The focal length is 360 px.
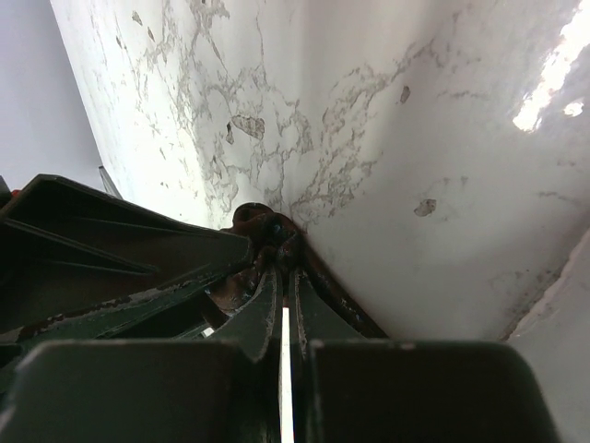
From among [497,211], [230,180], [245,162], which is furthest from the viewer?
[230,180]

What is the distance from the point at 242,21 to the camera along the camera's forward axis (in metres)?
0.126

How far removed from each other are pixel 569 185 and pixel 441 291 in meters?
0.043

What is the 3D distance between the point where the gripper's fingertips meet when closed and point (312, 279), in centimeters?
1.4

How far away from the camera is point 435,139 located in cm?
8.1

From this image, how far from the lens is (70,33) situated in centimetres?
41.2

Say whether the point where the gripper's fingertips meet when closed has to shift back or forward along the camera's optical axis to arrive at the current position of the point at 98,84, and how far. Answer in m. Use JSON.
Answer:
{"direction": "forward", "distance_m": 0.238}

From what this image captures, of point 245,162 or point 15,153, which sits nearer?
point 245,162

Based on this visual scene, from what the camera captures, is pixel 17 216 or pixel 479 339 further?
pixel 17 216

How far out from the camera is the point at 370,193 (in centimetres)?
10.5

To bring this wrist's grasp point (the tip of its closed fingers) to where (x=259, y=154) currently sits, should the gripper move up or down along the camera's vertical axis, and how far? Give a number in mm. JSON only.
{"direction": "up", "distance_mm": 49}

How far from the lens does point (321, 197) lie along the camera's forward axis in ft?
0.411

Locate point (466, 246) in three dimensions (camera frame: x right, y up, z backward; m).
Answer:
(0.041, -0.006, -0.085)

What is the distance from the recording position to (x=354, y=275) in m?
0.126

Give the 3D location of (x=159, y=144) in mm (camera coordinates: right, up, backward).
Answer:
(-101, 59, -271)

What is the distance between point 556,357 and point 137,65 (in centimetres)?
27.1

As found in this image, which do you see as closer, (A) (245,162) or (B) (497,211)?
(B) (497,211)

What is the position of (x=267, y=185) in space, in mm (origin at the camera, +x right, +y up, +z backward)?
(-11, 16, -154)

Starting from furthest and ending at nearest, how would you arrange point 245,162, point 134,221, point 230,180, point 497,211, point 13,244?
point 230,180
point 245,162
point 134,221
point 13,244
point 497,211

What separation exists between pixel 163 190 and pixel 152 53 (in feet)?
0.421

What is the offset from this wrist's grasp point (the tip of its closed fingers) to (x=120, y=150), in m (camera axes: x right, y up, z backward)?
(-0.199, 0.104, -0.268)

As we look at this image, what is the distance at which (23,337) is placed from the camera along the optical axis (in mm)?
93

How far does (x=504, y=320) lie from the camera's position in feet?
0.273

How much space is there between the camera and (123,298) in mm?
111

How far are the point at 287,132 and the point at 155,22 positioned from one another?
0.401ft

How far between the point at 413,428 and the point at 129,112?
344 millimetres

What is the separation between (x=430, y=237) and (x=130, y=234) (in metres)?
0.104
